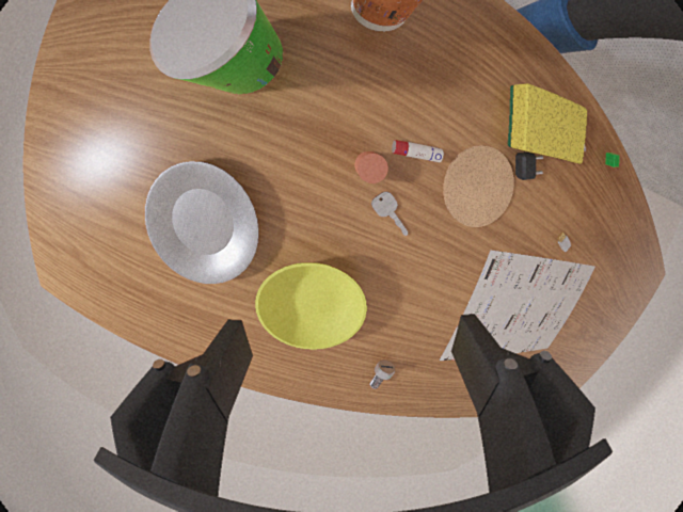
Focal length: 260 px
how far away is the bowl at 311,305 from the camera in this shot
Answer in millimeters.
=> 319 mm
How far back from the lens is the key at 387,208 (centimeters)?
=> 26.6 cm
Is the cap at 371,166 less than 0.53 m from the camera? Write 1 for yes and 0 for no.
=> 1
